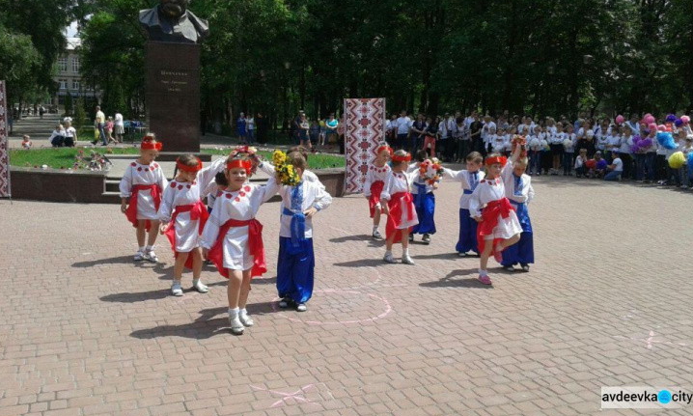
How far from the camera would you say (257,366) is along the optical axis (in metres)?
5.49

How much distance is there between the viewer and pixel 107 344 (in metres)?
5.93

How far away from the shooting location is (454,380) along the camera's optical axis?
17.3 feet

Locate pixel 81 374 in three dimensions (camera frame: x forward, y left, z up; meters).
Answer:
(5.25, 2.13, -1.33)

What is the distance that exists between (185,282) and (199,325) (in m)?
1.70

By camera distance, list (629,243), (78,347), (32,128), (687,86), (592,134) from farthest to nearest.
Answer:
1. (32,128)
2. (687,86)
3. (592,134)
4. (629,243)
5. (78,347)

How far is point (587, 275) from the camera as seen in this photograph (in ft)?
29.0

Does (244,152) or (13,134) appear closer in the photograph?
(244,152)

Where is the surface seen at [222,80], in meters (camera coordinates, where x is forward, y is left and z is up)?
(32.91, 6.24, 6.41)

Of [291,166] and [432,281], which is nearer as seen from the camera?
[291,166]

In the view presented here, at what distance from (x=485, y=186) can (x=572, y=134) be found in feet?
48.7

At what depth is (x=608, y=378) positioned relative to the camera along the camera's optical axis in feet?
17.5

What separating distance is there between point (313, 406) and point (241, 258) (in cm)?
194

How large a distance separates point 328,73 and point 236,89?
206 inches

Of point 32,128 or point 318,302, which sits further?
point 32,128

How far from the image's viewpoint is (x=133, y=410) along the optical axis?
4.62 metres

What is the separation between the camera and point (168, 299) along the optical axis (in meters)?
7.34

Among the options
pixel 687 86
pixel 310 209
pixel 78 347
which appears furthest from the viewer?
pixel 687 86

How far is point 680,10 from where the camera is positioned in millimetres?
29951

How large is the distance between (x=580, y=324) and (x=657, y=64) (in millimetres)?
25371

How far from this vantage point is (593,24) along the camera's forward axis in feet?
87.5

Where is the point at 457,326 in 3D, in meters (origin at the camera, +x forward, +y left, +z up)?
(6.60, -1.11, -1.20)

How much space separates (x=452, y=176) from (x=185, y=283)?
4.16m
